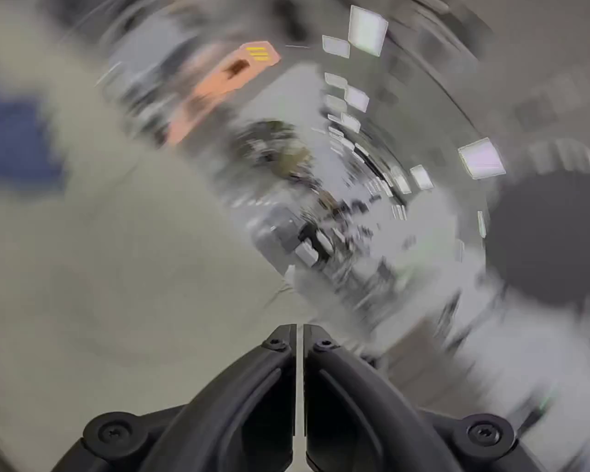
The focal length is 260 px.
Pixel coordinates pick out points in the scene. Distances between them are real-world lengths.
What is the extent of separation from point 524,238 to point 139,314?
1.433 metres

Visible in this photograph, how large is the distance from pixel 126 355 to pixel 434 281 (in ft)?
11.008

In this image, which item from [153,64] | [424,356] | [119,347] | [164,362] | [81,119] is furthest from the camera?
[153,64]

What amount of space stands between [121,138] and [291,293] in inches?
37.72

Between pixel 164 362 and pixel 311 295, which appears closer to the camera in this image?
pixel 164 362

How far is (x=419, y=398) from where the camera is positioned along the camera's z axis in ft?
2.387

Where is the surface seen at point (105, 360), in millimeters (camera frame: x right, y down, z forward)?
(-295, 198, 311)

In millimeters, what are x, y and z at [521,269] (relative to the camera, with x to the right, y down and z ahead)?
(1063, 175, 926)

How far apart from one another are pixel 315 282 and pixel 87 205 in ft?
10.395

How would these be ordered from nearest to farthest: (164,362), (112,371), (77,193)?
1. (112,371)
2. (164,362)
3. (77,193)

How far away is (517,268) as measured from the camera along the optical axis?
945 millimetres

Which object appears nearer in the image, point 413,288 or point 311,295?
point 311,295

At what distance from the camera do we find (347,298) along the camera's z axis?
4.115 meters

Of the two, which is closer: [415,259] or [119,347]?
[119,347]

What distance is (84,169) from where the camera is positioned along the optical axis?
20.98 inches

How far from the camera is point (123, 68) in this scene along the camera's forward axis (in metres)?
1.909

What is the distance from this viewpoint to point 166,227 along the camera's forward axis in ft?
2.389

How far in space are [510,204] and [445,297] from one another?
5.791 ft

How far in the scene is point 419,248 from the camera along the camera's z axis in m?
3.774

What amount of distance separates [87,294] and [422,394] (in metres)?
0.988

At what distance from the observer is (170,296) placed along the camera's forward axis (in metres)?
0.548

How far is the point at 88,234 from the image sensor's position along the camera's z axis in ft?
1.447

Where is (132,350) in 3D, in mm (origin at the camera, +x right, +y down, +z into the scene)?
(-277, 200, 368)
